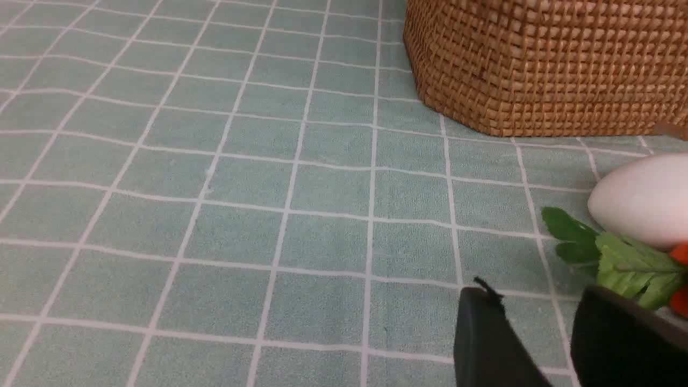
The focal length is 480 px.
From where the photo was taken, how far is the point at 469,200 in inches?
11.09

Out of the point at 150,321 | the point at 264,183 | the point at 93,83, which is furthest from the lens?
the point at 93,83

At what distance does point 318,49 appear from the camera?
38.4 cm

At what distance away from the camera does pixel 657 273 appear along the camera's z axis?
219 millimetres

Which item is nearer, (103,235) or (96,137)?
(103,235)

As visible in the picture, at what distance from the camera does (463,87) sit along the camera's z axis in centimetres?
31.5

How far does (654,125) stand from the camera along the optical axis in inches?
13.11

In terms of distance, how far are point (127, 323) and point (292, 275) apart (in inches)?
2.92

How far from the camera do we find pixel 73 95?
316 mm

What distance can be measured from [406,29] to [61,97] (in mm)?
257

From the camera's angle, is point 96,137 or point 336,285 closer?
point 336,285

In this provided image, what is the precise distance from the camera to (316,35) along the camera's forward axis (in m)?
0.401

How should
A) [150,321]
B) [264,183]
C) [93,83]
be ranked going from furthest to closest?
1. [93,83]
2. [264,183]
3. [150,321]

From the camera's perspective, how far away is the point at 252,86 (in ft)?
1.120

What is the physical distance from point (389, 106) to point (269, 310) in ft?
0.584

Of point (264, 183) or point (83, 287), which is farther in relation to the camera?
point (264, 183)

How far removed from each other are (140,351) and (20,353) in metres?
0.047

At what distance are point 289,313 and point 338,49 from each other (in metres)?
0.240

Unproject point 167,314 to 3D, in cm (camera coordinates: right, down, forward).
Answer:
(-7.9, 5.0, 21.5)

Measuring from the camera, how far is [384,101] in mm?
343

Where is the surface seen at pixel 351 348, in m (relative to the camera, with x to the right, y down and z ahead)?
(0.002, 0.065, 0.211)

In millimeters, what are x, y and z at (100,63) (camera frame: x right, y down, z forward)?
(-174, -96, 345)

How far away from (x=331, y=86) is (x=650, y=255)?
0.223 metres
